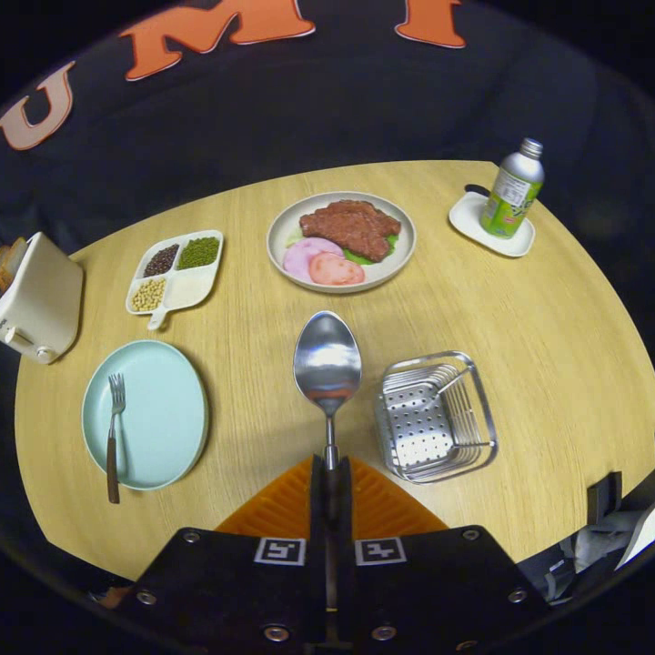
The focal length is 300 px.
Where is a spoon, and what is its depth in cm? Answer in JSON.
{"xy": [327, 368], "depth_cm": 15.3}
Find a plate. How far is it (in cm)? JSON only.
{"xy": [156, 409], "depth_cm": 30.9}
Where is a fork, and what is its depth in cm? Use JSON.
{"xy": [114, 435], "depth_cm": 27.5}
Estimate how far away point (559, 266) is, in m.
0.337
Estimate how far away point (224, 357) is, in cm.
33.9
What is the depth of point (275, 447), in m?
0.288
